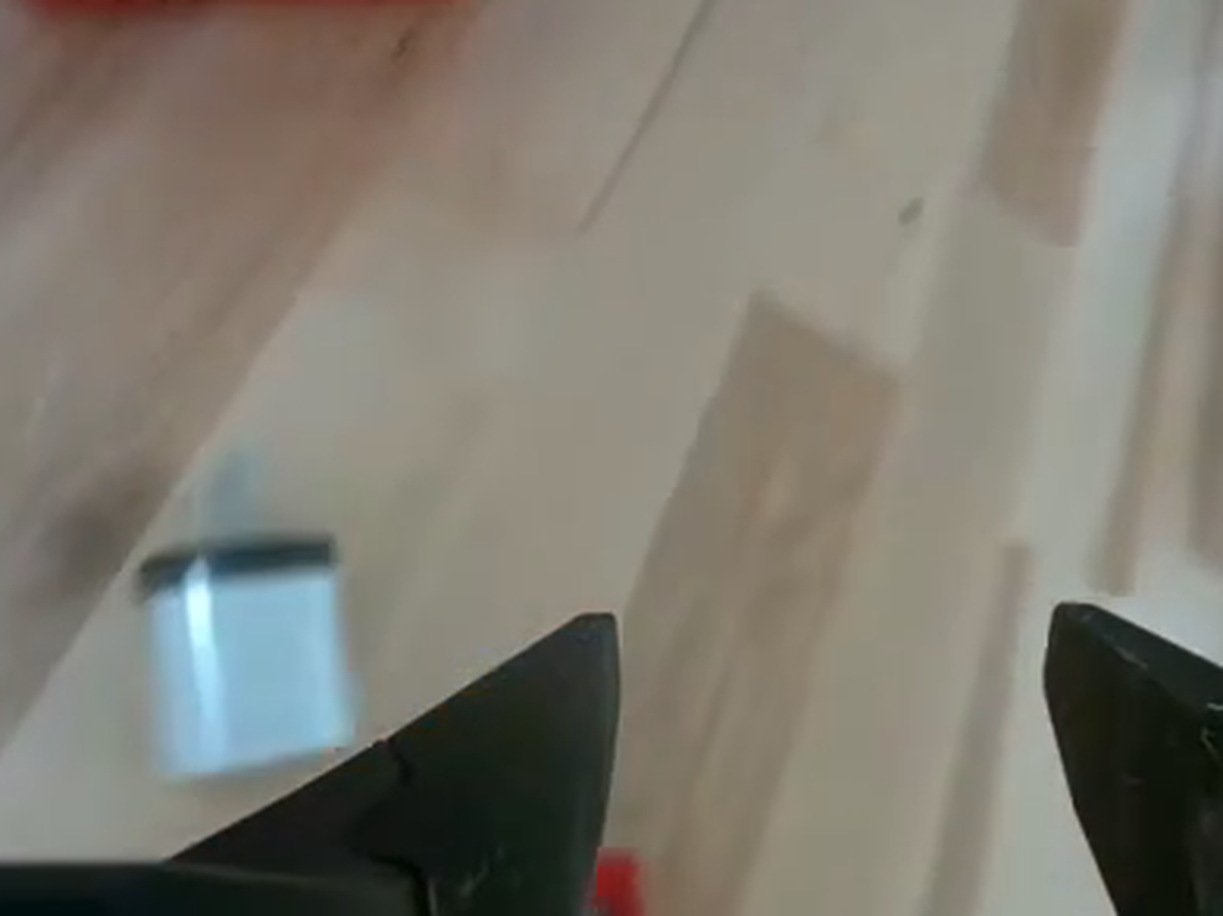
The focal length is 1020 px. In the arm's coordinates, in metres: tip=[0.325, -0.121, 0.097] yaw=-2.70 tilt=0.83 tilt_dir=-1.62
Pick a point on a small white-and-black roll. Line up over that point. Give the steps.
Small white-and-black roll: pixel (248, 648)
Going straight down, the gripper lands at: (554, 739)
Gap right in the image ≈ -0.057 m
Gap up in the image ≈ 0.007 m
Image right, in the arm's axes = (cos(yaw), sin(yaw)) = (cos(-2.70), sin(-2.70)) = (-0.904, -0.427)
Image up, in the arm's axes = (-sin(yaw), cos(yaw)) = (0.427, -0.904)
Move = gap right · image right + gap up · image up = -0.057 · (-0.904, -0.427) + 0.007 · (0.427, -0.904) = (0.055, 0.018) m
Target = tip + move = (0.325, -0.121) + (0.055, 0.018) = (0.380, -0.103) m
Distance to move = √(0.055² + 0.018²) = 0.058 m
Lined up already (within 0.02 m)? 0.058 ≥ 0.02, so no
